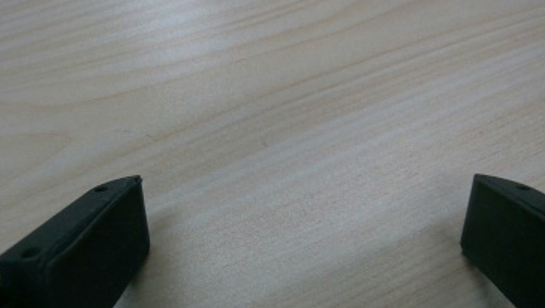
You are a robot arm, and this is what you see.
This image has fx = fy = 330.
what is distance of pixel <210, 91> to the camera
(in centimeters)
13.9 centimeters
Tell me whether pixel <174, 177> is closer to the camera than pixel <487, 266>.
Nope
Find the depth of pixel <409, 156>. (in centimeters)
12.3 centimeters
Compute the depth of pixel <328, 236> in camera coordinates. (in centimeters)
11.1 centimeters
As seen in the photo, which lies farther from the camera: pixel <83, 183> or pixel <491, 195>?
Pixel <83, 183>
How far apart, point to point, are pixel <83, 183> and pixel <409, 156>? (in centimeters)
12.5 centimeters
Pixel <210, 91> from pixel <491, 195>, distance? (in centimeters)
10.7 centimeters
